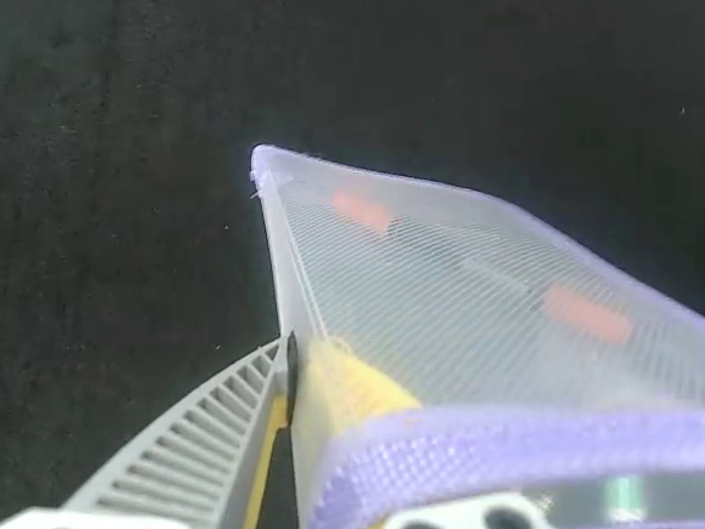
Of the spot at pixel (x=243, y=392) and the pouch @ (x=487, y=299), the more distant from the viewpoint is the pouch @ (x=487, y=299).
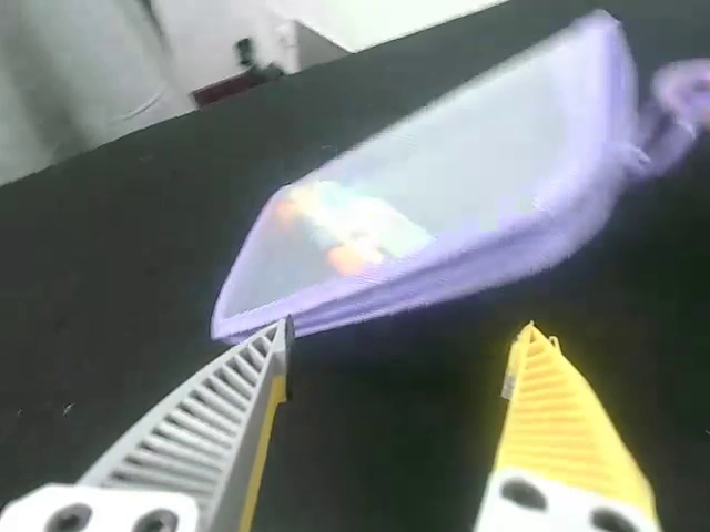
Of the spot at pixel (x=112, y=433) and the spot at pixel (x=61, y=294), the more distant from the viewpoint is the spot at pixel (x=61, y=294).
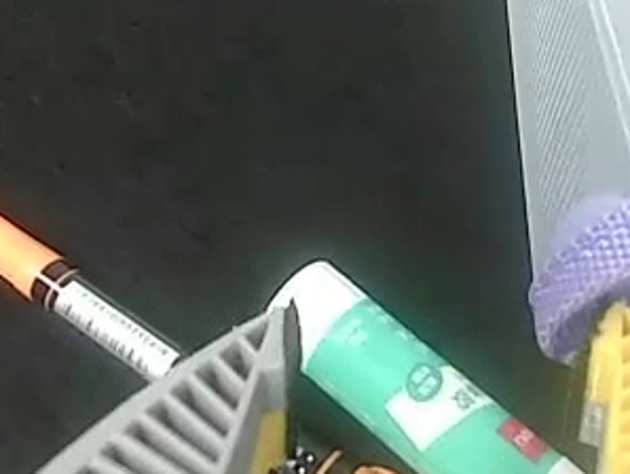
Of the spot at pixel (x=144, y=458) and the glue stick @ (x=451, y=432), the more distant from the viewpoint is the glue stick @ (x=451, y=432).
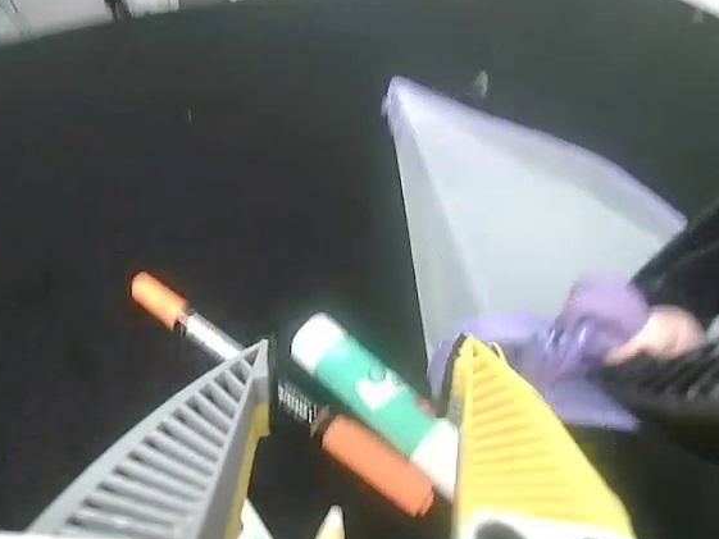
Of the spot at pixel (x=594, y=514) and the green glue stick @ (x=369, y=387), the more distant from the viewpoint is the green glue stick @ (x=369, y=387).
